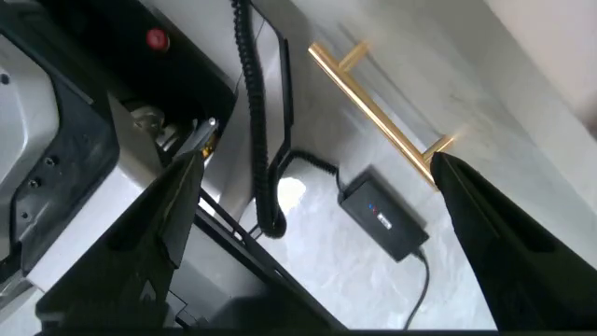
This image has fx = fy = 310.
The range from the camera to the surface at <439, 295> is 79.1 cm.
